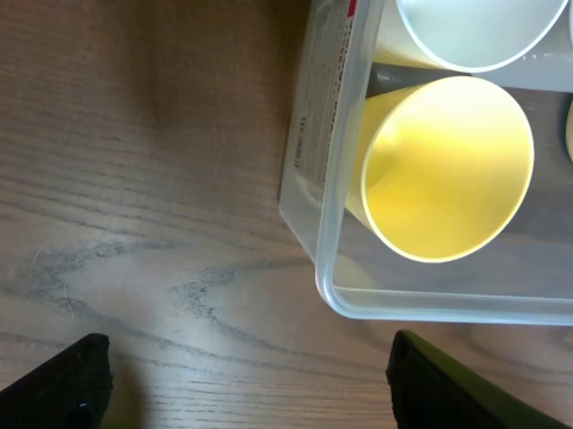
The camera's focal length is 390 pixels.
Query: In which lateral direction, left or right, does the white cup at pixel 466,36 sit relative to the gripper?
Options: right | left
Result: right
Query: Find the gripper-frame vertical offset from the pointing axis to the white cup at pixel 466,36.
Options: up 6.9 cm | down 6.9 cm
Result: up 6.9 cm
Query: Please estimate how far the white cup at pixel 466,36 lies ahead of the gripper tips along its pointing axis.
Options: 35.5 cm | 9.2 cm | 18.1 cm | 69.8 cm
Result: 9.2 cm
